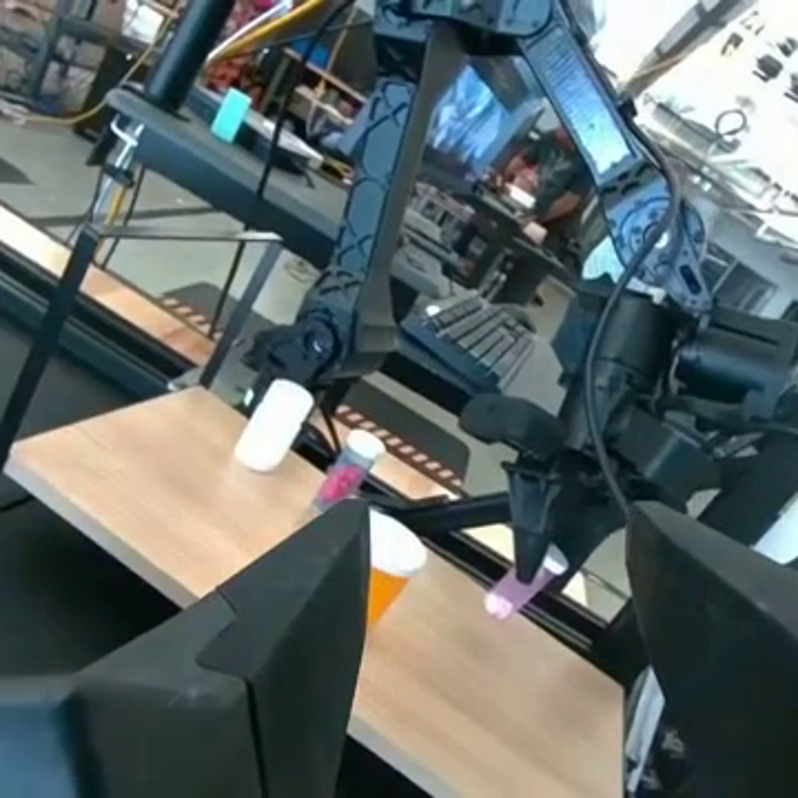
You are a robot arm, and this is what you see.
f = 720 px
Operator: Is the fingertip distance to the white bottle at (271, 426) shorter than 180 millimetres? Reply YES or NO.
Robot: NO
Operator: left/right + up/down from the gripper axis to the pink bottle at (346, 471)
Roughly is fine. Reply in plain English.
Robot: The sideways and vertical offset from the gripper's axis to the pink bottle at (346, 471) is 73 millimetres to the left and 156 millimetres down.
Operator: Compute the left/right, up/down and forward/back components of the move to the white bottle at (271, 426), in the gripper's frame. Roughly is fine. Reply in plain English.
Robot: Move 125 millimetres to the left, 127 millimetres down and 362 millimetres forward.
